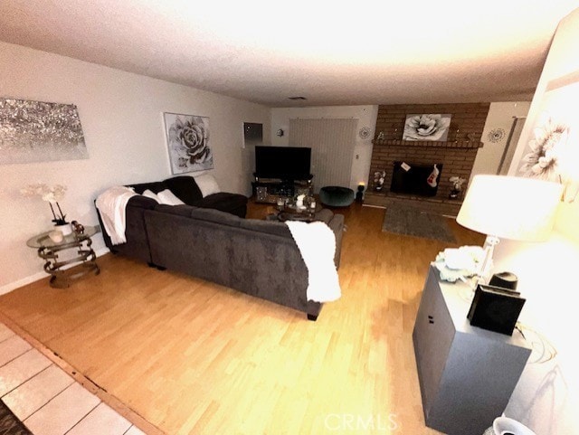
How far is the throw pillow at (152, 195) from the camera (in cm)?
284.8
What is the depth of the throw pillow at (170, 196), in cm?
304.3
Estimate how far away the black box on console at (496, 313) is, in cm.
105.0
